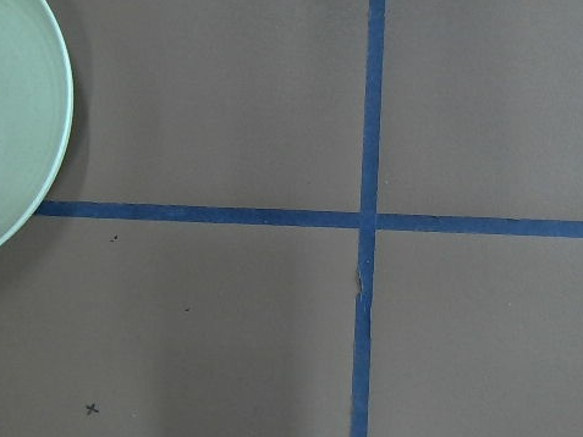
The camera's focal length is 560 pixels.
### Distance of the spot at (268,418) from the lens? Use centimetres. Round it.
That's 35 centimetres.

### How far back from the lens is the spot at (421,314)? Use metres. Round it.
0.35 metres from the camera.

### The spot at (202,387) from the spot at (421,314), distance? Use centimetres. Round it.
Roughly 14 centimetres in a straight line.

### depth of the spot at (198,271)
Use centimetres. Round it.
36 centimetres or so.

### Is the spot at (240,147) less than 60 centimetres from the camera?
yes

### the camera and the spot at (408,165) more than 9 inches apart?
yes

